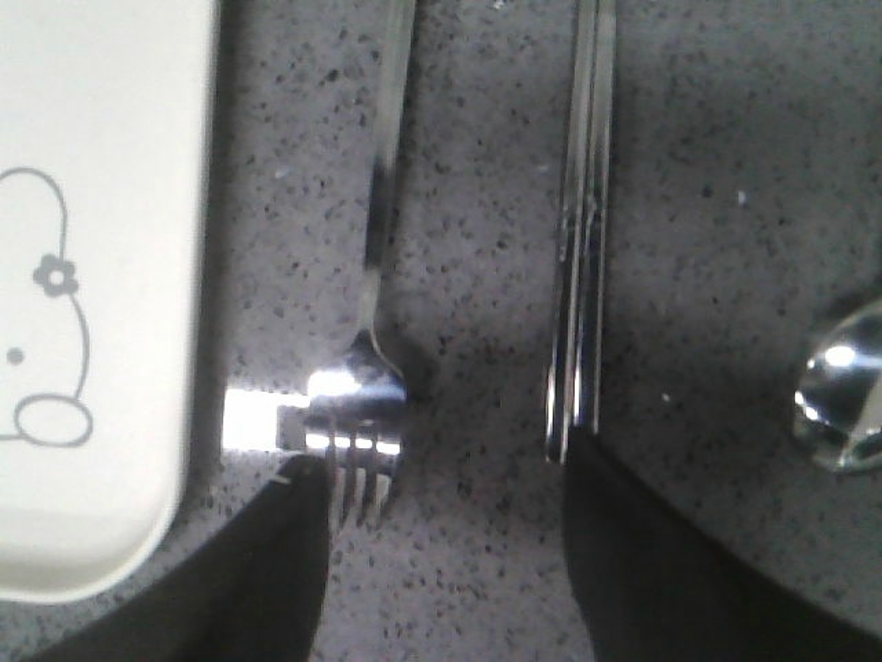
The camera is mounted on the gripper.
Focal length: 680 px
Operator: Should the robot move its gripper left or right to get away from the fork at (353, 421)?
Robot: right
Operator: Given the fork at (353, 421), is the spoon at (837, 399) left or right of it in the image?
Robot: right
